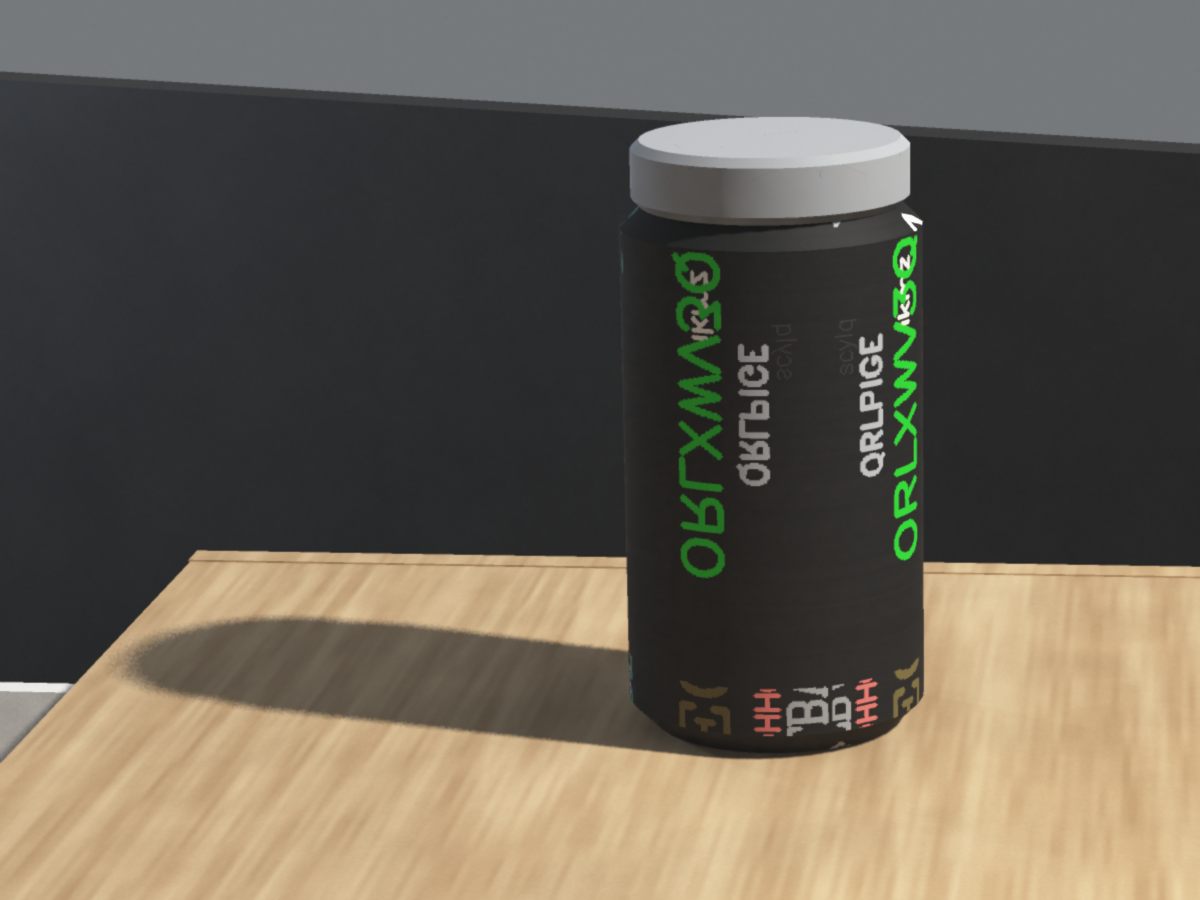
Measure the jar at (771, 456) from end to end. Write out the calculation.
True size ≈ 14.7 cm
Edge pixels: (770, 117), (772, 752)
Size in pixels = sqrt((772 - 770)^2 + (752 - 117)^2) = 635 px
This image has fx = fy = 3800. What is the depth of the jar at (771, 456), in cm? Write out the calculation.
Depth = focal length * true size / size in pixels = 3800 * 14.7 / 635 = 88.0 cm
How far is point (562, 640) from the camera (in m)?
0.959
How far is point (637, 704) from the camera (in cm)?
88.3
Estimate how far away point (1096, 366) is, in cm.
133.5
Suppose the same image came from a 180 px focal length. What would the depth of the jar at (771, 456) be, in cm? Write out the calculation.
Depth = focal length * true size / size in pixels = 180 * 14.7 / 635 = 4.2 cm
